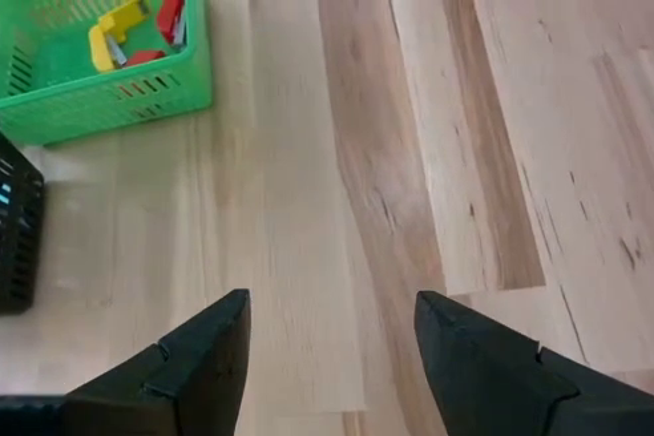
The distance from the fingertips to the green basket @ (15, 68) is 0.30 m.
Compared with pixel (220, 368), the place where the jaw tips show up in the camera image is higher.
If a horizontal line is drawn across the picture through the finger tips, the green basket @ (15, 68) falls above it.
